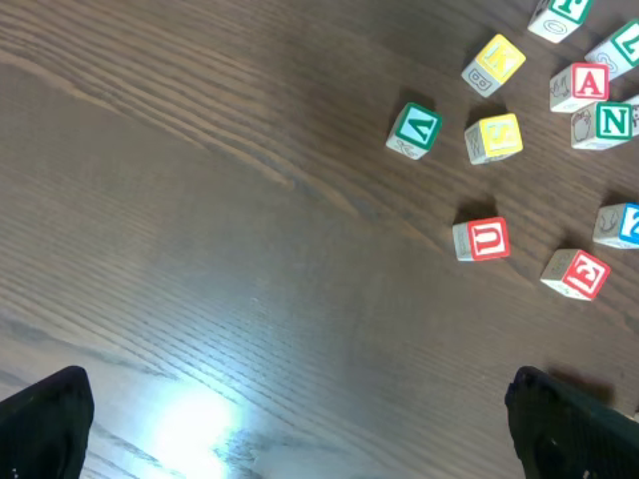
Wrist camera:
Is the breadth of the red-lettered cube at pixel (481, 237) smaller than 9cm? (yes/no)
yes
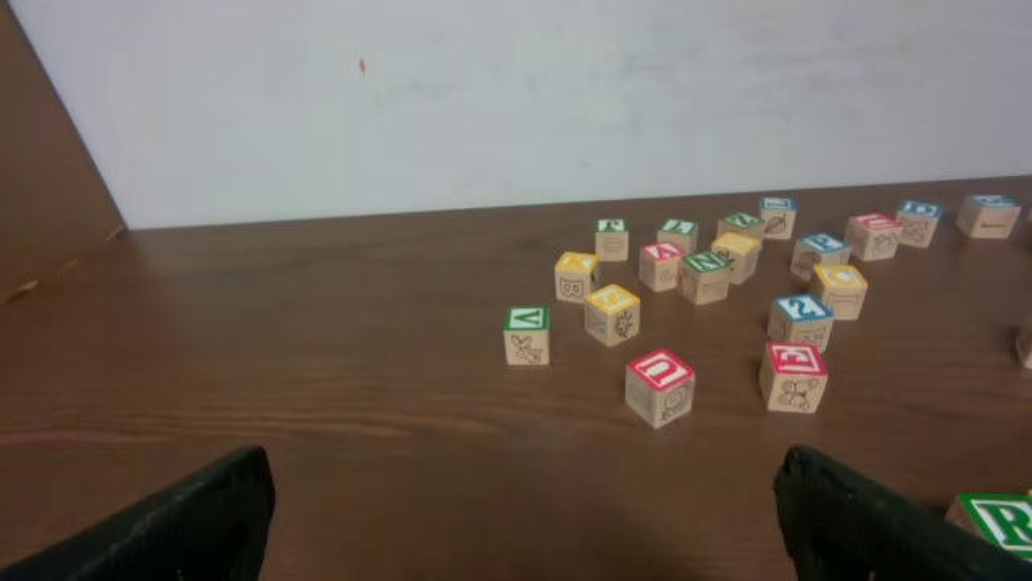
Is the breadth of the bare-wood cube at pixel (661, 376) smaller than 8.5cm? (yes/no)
yes
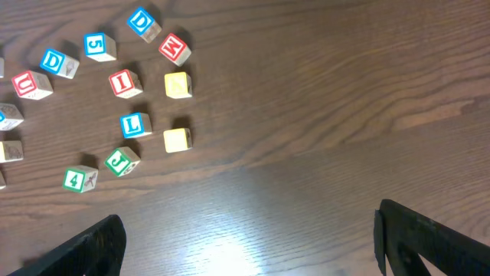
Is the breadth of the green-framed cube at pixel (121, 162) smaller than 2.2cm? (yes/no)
no
